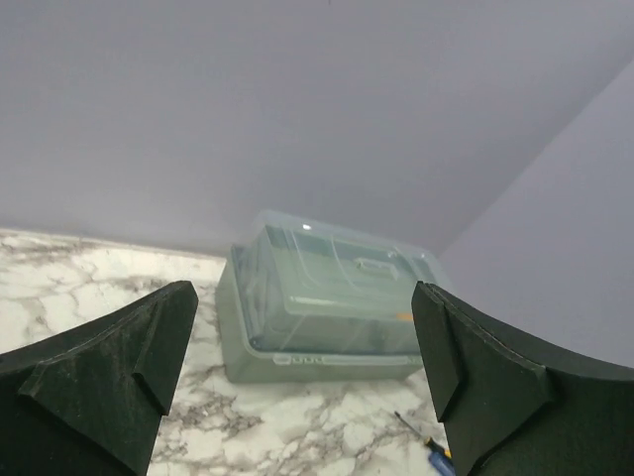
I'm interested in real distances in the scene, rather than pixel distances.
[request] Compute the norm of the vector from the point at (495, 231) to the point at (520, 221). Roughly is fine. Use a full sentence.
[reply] As the crow flies, the point at (495, 231) to the point at (520, 221) is 0.06 meters.
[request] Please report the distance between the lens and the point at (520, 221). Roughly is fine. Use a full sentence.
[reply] From the viewpoint of this photo, the point at (520, 221) is 0.91 meters away.
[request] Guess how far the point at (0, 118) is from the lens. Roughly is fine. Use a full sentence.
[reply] The point at (0, 118) lies at roughly 0.49 meters from the camera.
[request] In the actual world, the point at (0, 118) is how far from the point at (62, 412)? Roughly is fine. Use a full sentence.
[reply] The distance from the point at (0, 118) to the point at (62, 412) is 0.58 meters.
